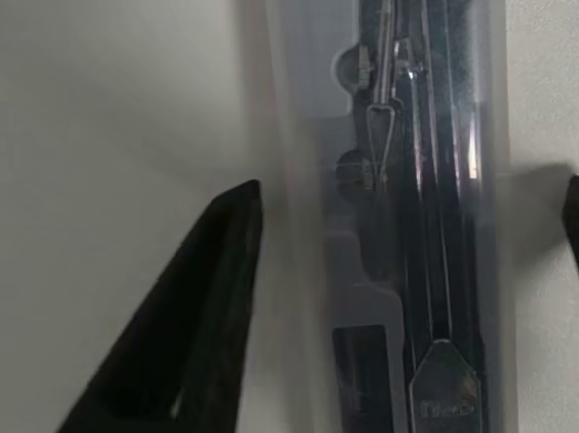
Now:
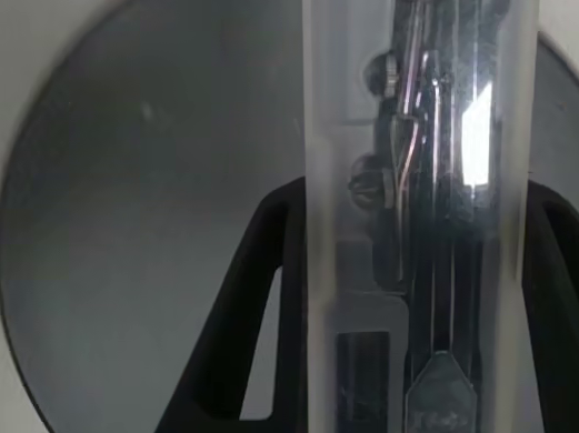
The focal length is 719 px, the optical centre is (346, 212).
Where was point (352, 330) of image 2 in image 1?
moved
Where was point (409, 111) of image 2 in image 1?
moved
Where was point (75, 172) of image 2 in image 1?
out of view
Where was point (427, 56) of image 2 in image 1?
moved
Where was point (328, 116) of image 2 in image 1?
moved
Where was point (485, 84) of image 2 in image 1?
moved
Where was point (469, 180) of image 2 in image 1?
moved
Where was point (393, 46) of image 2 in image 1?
moved
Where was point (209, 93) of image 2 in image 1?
out of view
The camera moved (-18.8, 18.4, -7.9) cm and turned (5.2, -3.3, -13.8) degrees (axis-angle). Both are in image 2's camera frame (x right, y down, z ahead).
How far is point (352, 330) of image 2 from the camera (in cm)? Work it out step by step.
In image 1: it moved, so can't triangulate
Estimated depth: about 11.9 cm
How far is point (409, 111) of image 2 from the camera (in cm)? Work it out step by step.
In image 1: it moved, so can't triangulate
Estimated depth: about 11.3 cm
